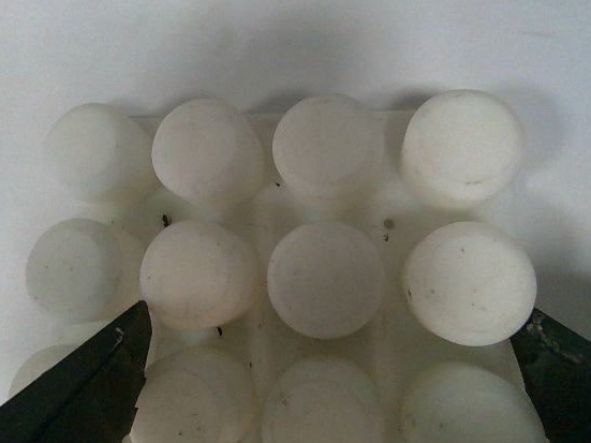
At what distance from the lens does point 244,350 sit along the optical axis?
0.356ft

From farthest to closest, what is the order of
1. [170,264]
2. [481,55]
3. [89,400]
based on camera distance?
[481,55]
[170,264]
[89,400]

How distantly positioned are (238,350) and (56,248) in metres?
0.051

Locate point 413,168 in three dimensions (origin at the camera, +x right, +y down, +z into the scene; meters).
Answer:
(0.027, -0.012, 0.098)

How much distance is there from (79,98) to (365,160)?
4.16 inches

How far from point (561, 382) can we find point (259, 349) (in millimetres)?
66

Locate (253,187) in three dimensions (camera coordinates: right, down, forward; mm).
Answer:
(-11, -9, 111)

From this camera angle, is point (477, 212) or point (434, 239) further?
point (477, 212)

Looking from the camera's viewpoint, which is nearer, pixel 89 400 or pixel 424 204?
pixel 89 400

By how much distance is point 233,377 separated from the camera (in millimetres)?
97

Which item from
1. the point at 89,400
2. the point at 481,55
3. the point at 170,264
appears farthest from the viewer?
the point at 481,55

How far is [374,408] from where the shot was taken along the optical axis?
8.9 centimetres

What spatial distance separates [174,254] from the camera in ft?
0.313

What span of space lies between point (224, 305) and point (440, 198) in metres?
0.054

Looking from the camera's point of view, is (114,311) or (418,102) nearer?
(114,311)

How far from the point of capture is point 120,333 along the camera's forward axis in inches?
3.37

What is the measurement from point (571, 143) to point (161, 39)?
0.429 ft

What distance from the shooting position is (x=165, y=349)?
0.362ft

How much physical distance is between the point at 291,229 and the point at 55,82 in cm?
10.3

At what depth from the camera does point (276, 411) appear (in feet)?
0.294

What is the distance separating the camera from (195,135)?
10.2cm

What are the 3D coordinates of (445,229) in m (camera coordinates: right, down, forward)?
(0.032, 0.002, 0.090)

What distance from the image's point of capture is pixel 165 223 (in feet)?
0.384
